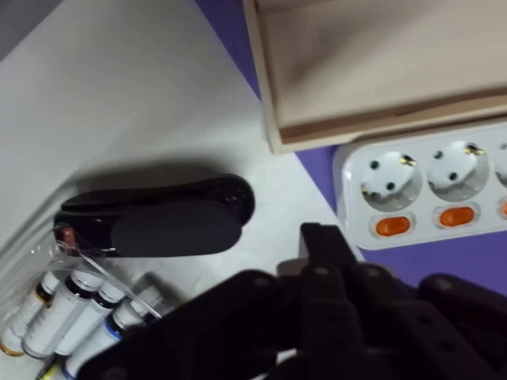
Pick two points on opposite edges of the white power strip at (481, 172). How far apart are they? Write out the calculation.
Actual size ≈ 7.5 cm
Edge pixels: (474, 122), (491, 232)
Size in the image = √((491 − 474)² + (232 − 122)²) = 111 px
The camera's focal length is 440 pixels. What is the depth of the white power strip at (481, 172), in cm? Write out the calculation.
Distance from the camera = focal length × actual size / size in the image = 440 × 7.5 / 111 = 29.7 cm
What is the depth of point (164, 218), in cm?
27.1
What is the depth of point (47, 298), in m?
0.320
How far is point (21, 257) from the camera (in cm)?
33.6
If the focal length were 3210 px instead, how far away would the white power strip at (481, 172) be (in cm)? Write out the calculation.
Distance from the camera = focal length × actual size / size in the image = 3210 × 7.5 / 111 = 216.9 cm
